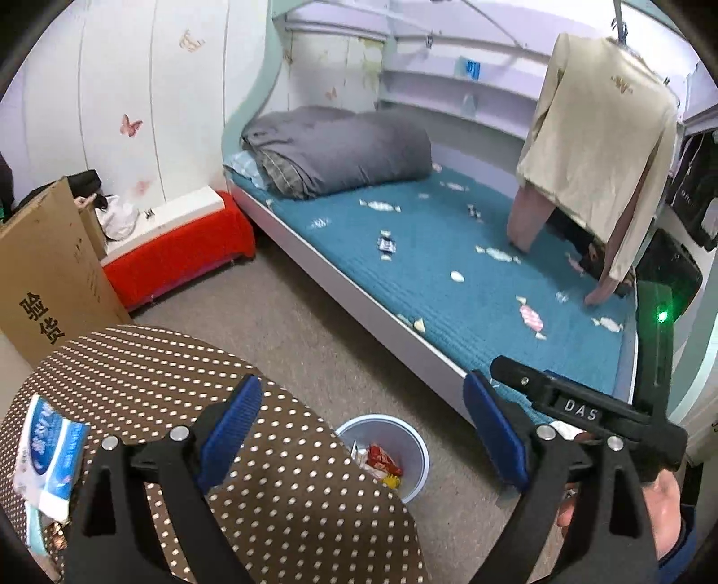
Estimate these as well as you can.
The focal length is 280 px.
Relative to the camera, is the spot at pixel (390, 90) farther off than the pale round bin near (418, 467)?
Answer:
yes
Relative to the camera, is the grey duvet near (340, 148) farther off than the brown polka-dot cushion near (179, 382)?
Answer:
yes
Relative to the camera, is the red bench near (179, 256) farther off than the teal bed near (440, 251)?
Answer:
yes
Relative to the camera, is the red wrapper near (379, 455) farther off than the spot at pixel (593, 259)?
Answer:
no
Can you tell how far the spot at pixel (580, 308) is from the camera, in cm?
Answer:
71.5 centimetres
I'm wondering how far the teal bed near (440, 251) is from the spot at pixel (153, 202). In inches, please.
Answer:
56.6 inches
